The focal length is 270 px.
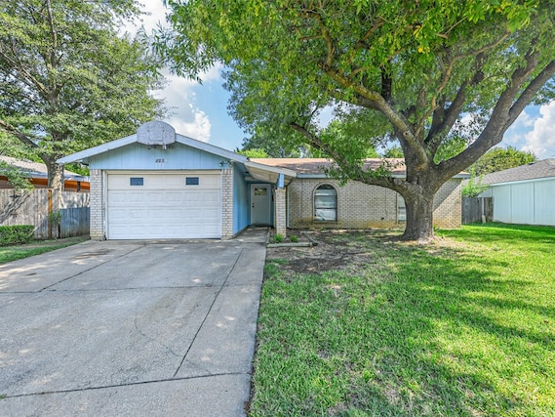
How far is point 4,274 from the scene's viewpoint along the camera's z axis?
5.05 meters

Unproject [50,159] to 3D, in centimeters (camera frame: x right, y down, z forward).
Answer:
(-966, -207, 1124)

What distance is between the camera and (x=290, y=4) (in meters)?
4.40

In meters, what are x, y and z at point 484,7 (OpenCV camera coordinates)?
(2.66, -2.58, 3.43)

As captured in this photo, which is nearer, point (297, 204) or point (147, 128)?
point (147, 128)

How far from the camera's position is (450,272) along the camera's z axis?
17.4 feet

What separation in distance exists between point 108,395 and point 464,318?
3.77 meters

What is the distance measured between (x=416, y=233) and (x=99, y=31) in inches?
583

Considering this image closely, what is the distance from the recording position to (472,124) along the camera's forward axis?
33.5ft

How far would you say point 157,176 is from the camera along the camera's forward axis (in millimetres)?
8979

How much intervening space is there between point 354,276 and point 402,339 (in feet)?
7.39

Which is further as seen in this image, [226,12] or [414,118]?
[414,118]

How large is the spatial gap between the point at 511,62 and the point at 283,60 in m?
6.53

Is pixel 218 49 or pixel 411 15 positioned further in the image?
pixel 218 49

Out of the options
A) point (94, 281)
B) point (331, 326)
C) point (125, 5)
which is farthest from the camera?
point (125, 5)

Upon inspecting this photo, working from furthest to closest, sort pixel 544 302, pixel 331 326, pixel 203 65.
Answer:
pixel 203 65, pixel 544 302, pixel 331 326

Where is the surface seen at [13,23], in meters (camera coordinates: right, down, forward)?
(-9.28, -6.47, 9.28)

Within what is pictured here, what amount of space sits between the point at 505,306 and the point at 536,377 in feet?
5.87

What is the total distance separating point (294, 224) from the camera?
13.1 metres

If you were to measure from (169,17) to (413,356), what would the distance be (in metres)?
6.82

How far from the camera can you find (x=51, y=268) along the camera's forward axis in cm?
551

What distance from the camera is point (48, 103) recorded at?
11.4 m

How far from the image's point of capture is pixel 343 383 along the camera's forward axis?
6.87 ft
